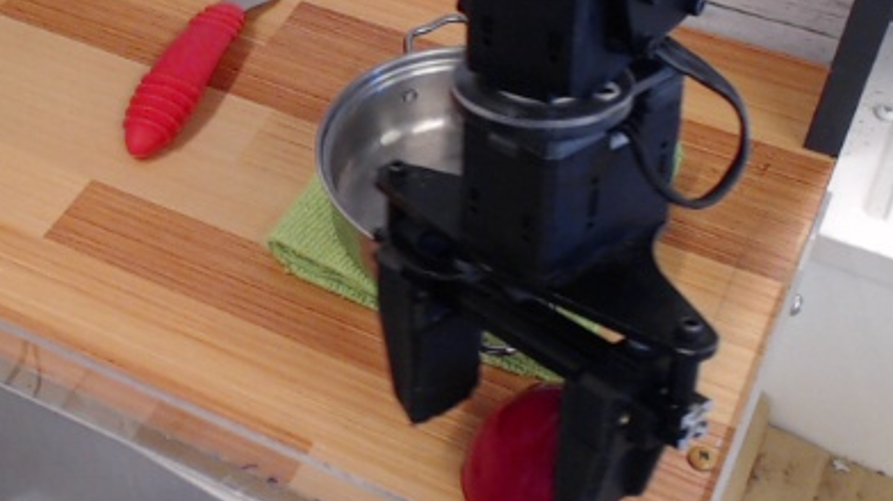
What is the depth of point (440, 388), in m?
0.38
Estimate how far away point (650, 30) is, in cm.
29.4
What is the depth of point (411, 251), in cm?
35.7
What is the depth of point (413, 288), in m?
0.35
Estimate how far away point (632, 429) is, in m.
0.31
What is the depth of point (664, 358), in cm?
30.9
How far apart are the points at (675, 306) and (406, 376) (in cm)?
8.4
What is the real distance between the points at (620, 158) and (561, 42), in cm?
4.0
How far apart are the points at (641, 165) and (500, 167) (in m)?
0.04
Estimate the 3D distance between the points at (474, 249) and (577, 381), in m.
0.04
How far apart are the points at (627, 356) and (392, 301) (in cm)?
6.9
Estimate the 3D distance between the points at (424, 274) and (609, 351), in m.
0.05
